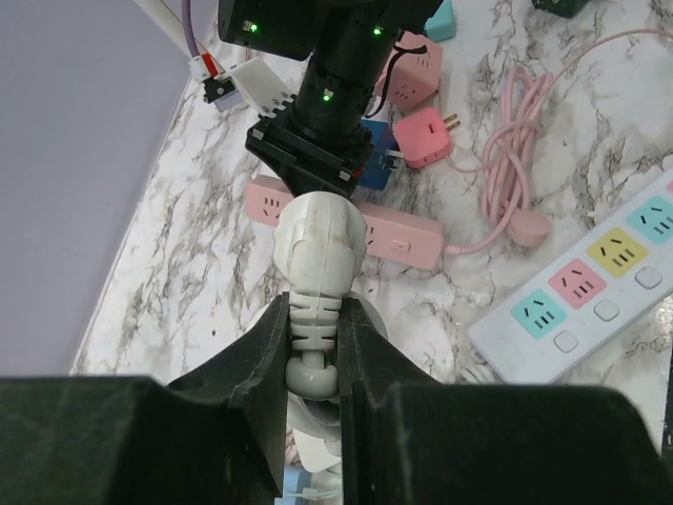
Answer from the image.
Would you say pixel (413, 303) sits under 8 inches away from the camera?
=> No.
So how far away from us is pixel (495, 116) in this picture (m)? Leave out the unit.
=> 0.465
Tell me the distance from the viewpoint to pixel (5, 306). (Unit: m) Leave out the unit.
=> 0.536
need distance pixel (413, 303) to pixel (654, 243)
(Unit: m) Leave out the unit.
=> 0.218
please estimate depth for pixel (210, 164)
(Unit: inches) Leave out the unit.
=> 24.8
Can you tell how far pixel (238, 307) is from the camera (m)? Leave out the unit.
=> 0.529
